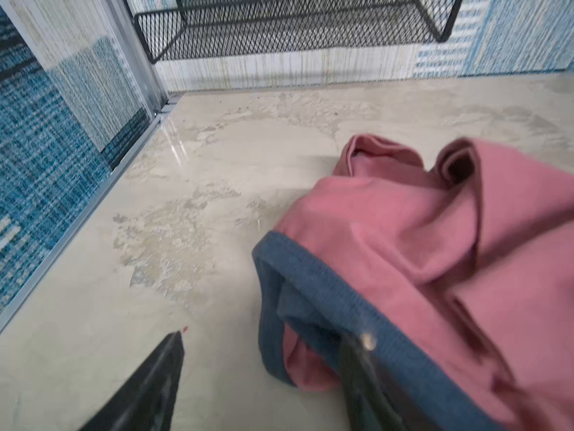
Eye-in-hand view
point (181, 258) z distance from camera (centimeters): 20.3
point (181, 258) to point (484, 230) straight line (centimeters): 19.8
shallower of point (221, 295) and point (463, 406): point (463, 406)
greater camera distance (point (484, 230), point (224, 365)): point (224, 365)
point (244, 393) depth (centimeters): 14.6
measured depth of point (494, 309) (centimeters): 8.8
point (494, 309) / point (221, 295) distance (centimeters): 15.3
